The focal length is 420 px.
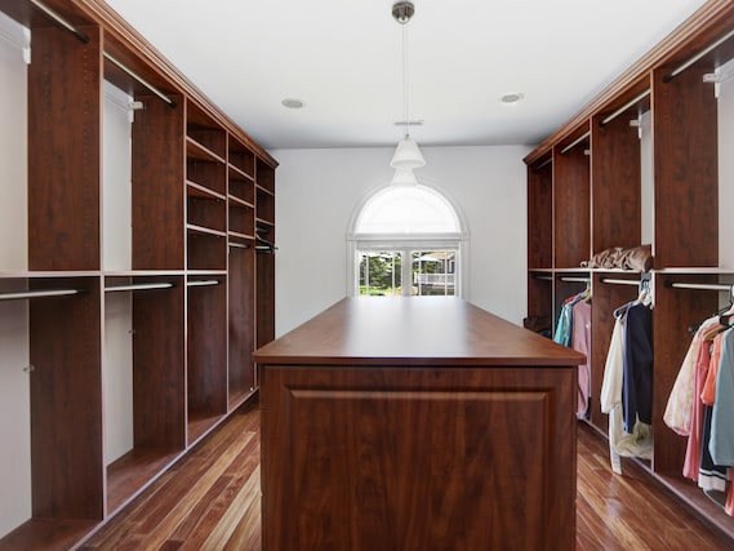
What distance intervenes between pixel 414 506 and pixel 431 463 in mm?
119

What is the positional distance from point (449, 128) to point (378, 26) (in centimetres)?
197

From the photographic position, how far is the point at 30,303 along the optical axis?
209 centimetres

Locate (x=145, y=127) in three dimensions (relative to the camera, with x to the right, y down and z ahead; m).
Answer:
(-1.48, -0.99, 2.81)

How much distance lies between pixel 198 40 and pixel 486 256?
3572 mm

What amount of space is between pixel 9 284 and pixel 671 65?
3.69 meters

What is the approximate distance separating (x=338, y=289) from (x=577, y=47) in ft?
10.7

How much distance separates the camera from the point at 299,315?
5.03m

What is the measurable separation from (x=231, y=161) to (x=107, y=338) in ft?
7.31

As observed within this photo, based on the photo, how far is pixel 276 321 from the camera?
5035mm

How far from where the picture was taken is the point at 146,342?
2.92m

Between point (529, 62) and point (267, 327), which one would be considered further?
point (267, 327)

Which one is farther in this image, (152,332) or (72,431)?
(152,332)

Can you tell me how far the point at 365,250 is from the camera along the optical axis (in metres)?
5.10

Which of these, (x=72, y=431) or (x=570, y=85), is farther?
(x=570, y=85)

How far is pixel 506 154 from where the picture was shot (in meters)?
4.85

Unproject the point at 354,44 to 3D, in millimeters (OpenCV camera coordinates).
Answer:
(-80, -1421, 2607)

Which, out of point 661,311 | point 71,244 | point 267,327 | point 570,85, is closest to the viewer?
point 71,244

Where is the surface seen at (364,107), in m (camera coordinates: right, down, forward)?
(-0.02, -1.45, 3.66)

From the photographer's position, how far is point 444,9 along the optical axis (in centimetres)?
226

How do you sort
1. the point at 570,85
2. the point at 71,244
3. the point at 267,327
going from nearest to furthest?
the point at 71,244 < the point at 570,85 < the point at 267,327

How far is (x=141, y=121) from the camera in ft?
9.21

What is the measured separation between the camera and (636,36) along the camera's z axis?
2.54 meters
